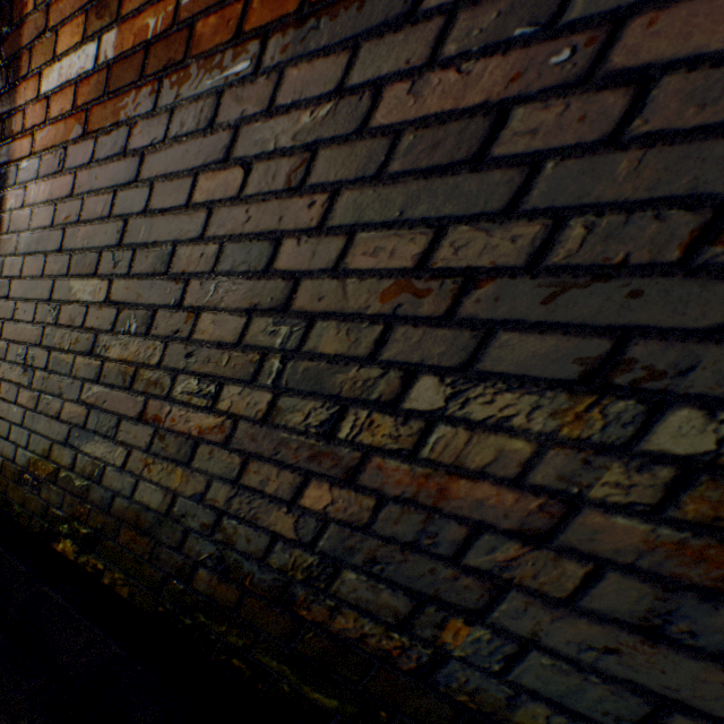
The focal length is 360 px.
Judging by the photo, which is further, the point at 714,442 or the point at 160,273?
the point at 160,273

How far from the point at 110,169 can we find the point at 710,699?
1646 millimetres

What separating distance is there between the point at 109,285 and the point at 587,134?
4.02 feet

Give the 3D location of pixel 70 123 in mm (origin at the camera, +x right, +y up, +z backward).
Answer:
(-904, 739, -1124)

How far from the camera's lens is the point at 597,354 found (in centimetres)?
51

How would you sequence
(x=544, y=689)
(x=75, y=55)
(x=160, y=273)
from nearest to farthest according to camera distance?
1. (x=544, y=689)
2. (x=160, y=273)
3. (x=75, y=55)

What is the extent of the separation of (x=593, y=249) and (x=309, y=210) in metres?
0.50

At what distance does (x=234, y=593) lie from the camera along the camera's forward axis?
893 mm

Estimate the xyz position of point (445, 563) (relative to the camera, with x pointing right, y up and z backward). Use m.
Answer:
(0.15, -0.35, -0.63)

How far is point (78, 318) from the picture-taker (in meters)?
1.18

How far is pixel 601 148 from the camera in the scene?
19.5 inches

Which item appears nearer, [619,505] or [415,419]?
[619,505]

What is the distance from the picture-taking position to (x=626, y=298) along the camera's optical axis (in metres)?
0.49

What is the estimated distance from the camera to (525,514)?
1.86 feet

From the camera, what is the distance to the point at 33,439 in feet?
4.55

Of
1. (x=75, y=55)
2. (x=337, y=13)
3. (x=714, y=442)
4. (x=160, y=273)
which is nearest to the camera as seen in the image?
(x=714, y=442)

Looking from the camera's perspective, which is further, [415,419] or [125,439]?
[125,439]

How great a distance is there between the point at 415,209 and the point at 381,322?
0.67 feet

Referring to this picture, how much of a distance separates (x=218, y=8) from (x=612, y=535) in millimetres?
1257

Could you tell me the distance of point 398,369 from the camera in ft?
2.15

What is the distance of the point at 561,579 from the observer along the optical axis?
0.55 metres

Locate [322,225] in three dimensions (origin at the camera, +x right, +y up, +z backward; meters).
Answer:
(-0.08, 0.27, -0.71)

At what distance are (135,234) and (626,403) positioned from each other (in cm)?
119
